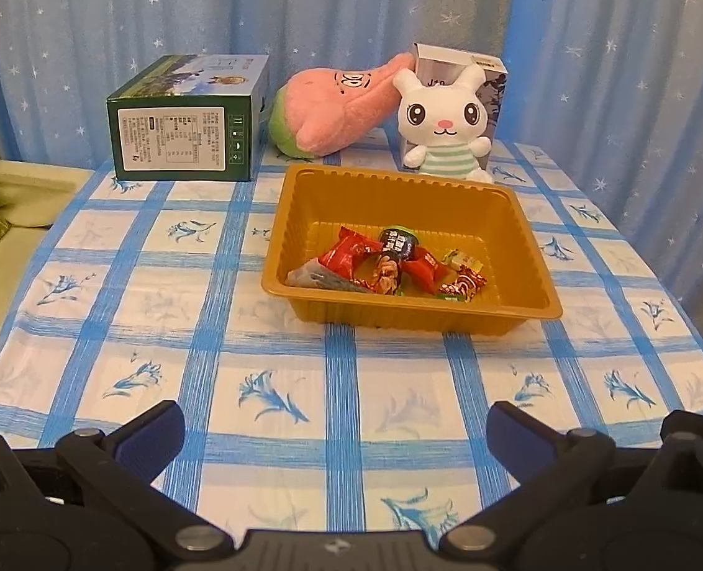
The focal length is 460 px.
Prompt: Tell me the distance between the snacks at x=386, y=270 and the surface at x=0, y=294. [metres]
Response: 0.922

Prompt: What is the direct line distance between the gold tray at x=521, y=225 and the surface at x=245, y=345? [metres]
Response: 0.320

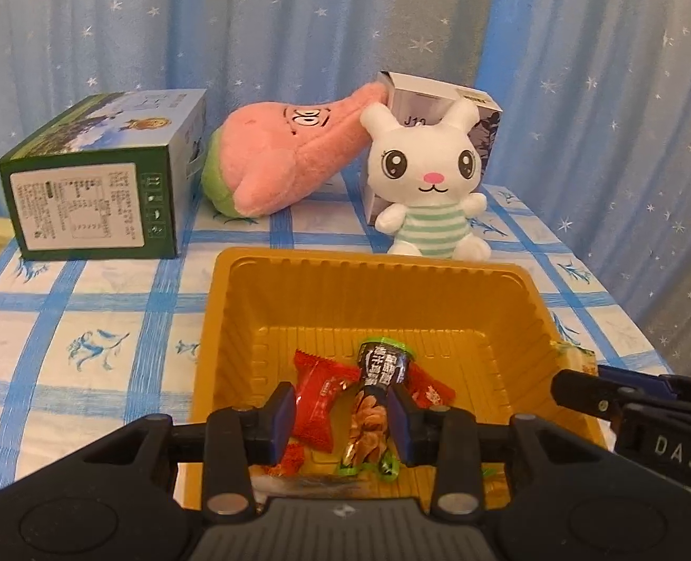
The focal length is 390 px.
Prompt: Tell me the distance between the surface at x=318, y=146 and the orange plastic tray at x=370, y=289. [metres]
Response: 0.200

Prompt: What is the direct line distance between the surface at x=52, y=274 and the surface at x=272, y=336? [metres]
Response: 0.260

